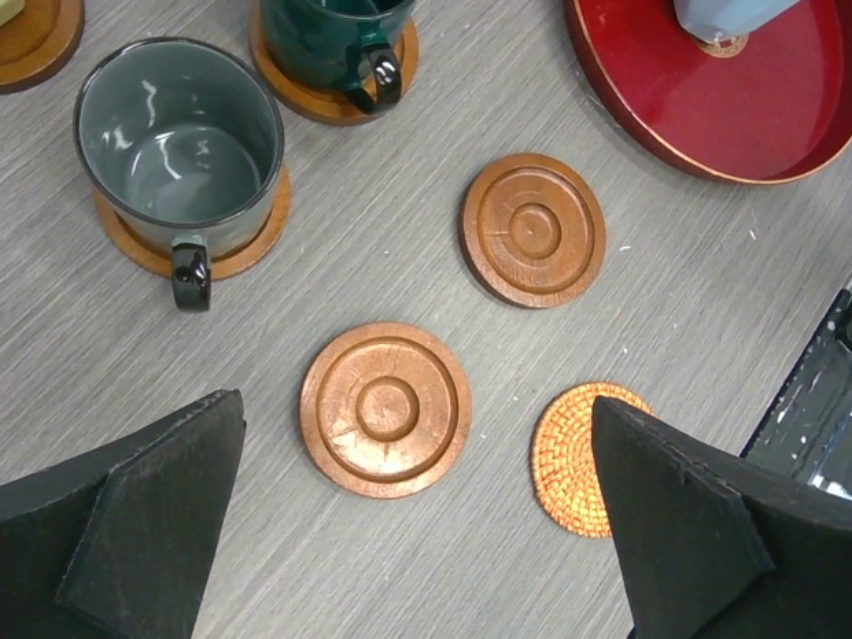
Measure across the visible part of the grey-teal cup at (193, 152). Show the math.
Actual size ≈ 9.0 cm
Endpoints: (115, 214), (270, 93)
Size in the image = √((270 − 115)² + (214 − 93)²) = 197 px
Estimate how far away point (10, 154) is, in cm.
33.0
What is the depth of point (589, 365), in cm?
42.5
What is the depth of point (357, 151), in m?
0.389
